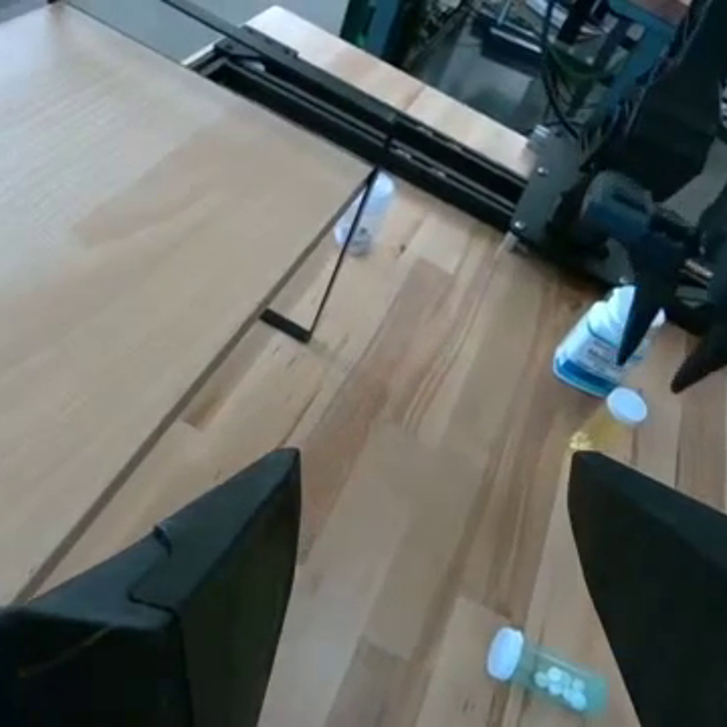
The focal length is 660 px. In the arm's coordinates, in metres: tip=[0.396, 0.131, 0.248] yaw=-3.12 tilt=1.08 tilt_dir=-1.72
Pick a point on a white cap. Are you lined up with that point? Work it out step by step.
White cap: at (507, 645)
Where the gripper would land if it went straight down: (306, 671)
Gap right in the image ~ 0.136 m
Gap up in the image ~ 0.060 m
Image right, in the arm's axes = (cos(yaw), sin(yaw)) = (cos(-3.12), sin(-3.12)) = (-1.000, -0.022)
Image up, in the arm's axes = (-sin(yaw), cos(yaw)) = (0.022, -1.000)
Move = gap right * image right + gap up * image up = 0.136 * (-1.000, -0.022) + 0.060 * (0.022, -1.000) = (-0.135, -0.063) m
New position = tip + move = (0.396, 0.131) + (-0.135, -0.063) = (0.261, 0.068) m
Distance to move = sqrt((-0.135)**2 + (-0.063)**2) = 0.149 m
Lined up (within 0.02 m)? 0.149 >= 0.02, so no
